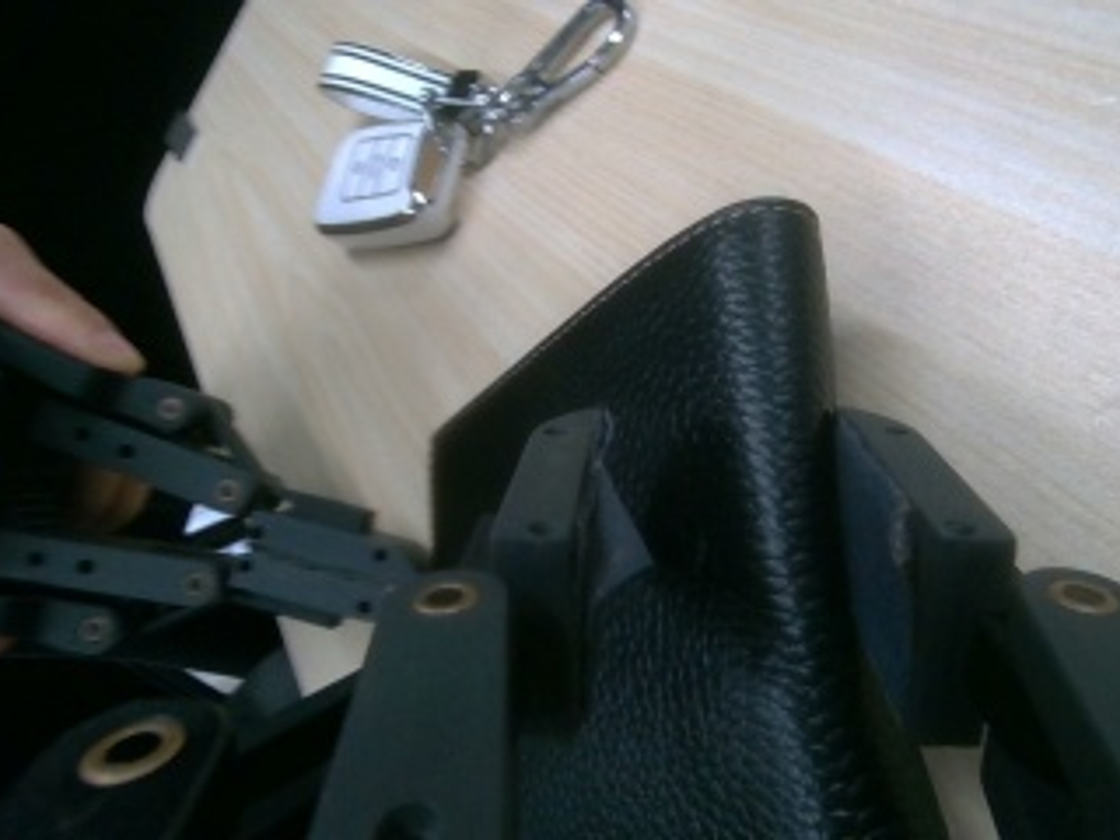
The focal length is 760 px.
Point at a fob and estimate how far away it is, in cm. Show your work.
Pixel: (386, 201)
Opposite edges: (392, 124), (392, 243)
Apparent size = 243 − 124 = 119 px
Physical size ≈ 3.8 cm
Depth = focal length × physical size / apparent size = 760 × 3.8 / 119 = 24.3 cm
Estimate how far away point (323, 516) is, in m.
0.17
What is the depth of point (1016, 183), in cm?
12.5
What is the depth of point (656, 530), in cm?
10.5
